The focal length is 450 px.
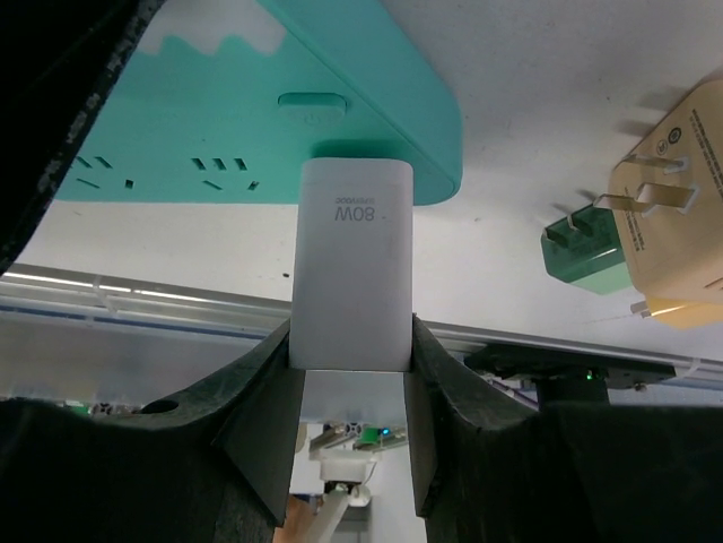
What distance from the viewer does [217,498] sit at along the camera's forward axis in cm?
6.6

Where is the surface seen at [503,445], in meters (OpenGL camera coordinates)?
(0.013, -0.017, -0.043)

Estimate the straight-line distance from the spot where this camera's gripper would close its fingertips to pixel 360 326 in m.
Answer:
0.031

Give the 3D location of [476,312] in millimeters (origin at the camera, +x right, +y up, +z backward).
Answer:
(78, -32, -326)

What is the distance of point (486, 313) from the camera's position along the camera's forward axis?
32.8 cm

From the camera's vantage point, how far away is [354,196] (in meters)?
0.123

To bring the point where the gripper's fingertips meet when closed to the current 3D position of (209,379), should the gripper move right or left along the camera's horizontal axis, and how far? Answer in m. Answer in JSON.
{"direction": "left", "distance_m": 0.028}

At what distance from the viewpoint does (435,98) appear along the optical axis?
5.31 inches

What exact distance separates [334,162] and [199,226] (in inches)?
5.26

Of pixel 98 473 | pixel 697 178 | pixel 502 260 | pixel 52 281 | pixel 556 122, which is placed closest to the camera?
pixel 98 473

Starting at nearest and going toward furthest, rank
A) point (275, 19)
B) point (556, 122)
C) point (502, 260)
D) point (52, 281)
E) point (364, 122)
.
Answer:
point (275, 19) → point (364, 122) → point (556, 122) → point (502, 260) → point (52, 281)

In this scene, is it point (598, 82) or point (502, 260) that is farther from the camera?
point (502, 260)

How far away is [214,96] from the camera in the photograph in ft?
0.346

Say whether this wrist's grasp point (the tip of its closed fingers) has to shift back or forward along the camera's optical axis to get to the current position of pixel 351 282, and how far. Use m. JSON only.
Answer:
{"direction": "back", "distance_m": 0.029}

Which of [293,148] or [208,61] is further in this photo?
[293,148]

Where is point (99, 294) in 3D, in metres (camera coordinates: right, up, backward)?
(-0.192, -0.018, -0.312)

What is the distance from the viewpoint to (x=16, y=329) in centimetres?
37.9

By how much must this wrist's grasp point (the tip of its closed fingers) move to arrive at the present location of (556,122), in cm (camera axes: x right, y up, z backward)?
(7.3, 7.2, -1.1)

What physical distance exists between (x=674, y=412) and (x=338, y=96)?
0.095 meters

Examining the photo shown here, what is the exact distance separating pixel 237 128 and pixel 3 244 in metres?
0.067

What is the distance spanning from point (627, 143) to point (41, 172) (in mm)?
182

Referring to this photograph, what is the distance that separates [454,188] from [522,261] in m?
0.128

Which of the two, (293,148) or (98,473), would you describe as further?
(293,148)

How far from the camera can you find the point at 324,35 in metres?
0.094

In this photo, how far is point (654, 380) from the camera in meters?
0.428

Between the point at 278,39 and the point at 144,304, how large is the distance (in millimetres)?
290

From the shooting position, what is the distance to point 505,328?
1.164ft
